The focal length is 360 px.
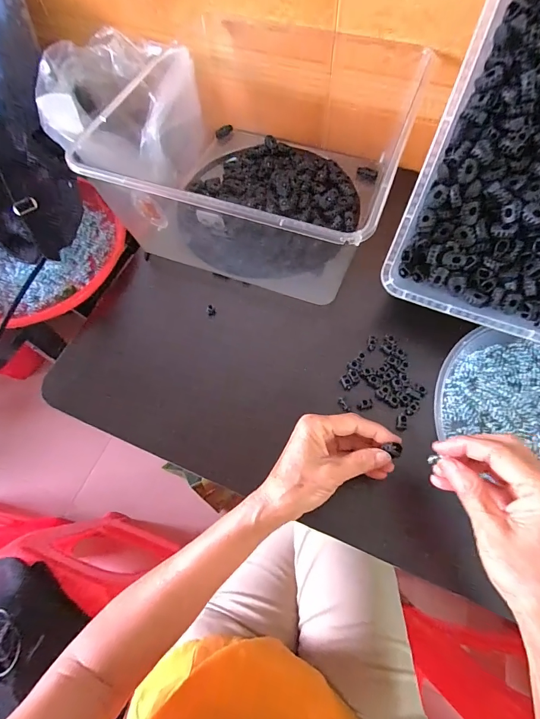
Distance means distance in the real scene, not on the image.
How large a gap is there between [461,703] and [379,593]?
70.9cm

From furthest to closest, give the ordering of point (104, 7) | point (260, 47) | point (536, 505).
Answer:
point (104, 7) → point (260, 47) → point (536, 505)

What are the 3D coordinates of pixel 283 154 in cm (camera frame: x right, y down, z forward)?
(2.0, -30.1, 53.0)

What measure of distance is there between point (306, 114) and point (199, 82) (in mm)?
156

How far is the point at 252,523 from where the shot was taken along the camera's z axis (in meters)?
0.289

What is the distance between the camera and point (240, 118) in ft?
1.786

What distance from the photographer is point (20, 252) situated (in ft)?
1.518

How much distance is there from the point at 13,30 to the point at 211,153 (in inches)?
12.32

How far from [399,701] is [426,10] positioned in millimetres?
731

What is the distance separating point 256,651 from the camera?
365mm

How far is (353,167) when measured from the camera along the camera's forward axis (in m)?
0.513

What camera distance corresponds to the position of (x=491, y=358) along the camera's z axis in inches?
15.26

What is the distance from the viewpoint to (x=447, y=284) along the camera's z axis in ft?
1.211

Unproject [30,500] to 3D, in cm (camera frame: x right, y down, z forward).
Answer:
(-81.3, 47.9, 123.0)

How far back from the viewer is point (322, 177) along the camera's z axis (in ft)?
1.642

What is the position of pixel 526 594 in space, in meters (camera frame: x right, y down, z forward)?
(0.150, 0.138, 0.212)

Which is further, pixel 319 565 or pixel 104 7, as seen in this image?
pixel 104 7

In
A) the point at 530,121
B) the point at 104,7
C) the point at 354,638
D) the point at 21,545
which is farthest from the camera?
the point at 21,545

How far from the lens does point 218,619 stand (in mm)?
439

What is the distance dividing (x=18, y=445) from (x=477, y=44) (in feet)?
4.605

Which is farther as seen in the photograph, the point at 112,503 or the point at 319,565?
the point at 112,503

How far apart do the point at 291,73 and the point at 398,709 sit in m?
0.764

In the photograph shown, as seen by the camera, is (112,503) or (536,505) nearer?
(536,505)
